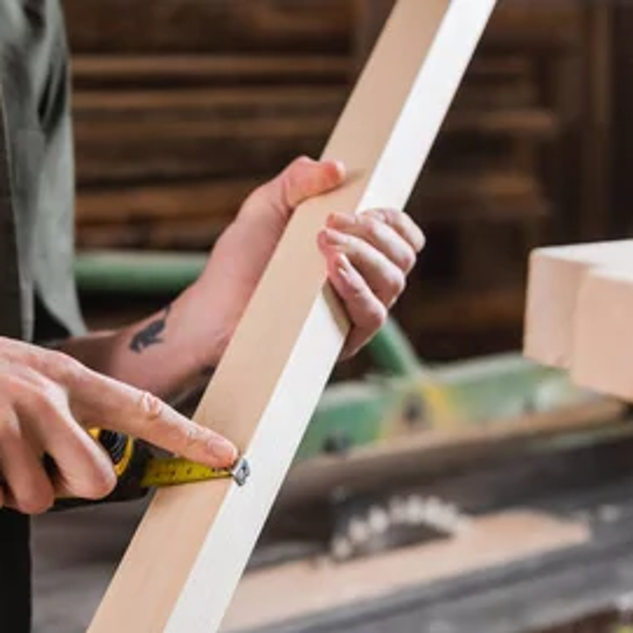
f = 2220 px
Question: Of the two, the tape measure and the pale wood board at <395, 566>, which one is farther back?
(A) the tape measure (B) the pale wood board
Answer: B

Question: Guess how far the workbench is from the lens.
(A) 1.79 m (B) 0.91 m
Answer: A

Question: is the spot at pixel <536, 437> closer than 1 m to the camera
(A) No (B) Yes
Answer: A

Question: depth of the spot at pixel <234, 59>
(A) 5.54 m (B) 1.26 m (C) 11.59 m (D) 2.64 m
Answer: D

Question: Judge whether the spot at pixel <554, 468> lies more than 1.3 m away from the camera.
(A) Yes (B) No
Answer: A

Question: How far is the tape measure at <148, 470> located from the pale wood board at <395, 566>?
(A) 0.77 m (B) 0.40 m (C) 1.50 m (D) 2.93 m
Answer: A

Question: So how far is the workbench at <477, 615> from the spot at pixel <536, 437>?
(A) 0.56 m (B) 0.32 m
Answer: B

